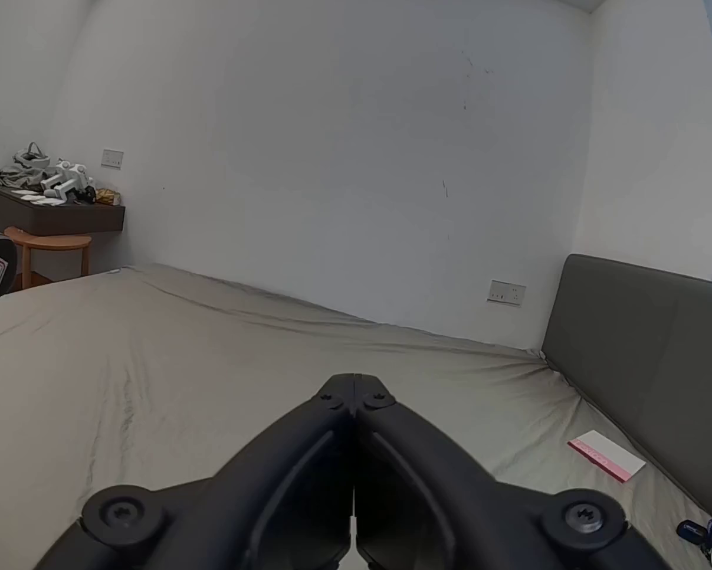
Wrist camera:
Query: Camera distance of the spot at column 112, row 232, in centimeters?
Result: 157.4 centimeters
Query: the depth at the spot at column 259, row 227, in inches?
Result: 58.7 inches
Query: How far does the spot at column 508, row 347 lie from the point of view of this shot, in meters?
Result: 1.500 meters
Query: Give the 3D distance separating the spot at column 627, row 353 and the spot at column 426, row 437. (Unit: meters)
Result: 1.168 meters
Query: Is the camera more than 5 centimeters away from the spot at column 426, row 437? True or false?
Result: True
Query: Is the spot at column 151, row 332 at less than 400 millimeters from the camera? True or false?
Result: False
